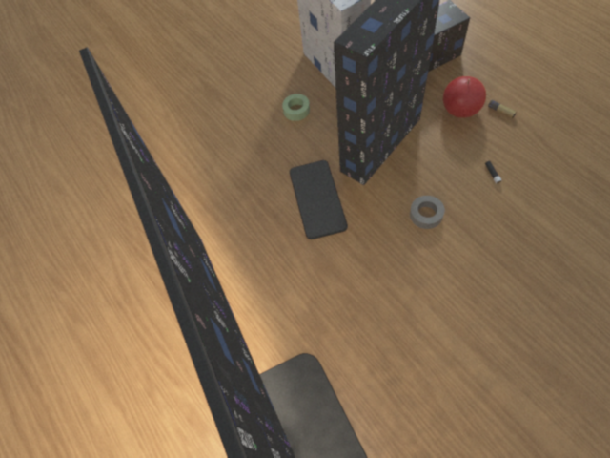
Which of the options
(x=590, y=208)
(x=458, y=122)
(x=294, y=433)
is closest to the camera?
(x=294, y=433)

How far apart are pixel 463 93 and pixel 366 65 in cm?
32.1

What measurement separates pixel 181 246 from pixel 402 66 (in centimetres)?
50.1

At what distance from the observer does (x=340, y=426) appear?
0.71 m

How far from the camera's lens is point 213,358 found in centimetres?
30.1

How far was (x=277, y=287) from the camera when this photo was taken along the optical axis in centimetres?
83.4

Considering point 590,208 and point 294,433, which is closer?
point 294,433

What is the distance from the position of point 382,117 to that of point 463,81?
0.21 m

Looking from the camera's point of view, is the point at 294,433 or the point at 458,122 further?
the point at 458,122

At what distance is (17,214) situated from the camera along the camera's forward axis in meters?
0.95

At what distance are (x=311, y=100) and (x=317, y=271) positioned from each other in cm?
37.8

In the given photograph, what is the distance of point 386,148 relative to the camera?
902mm

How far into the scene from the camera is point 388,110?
31.86 inches

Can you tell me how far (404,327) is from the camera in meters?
0.78

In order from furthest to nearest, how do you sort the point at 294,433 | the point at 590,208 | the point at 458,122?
the point at 458,122
the point at 590,208
the point at 294,433

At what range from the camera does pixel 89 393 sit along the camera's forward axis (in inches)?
30.56

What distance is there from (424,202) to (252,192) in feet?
1.02

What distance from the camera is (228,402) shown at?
278 mm

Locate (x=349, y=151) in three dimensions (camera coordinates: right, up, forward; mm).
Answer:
(75, 132, 854)

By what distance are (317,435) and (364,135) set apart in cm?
45.1

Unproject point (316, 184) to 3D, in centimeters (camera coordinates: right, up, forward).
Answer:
(2.1, 8.1, 91.4)

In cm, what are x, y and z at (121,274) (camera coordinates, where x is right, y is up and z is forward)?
(-32.5, -8.0, 87.2)
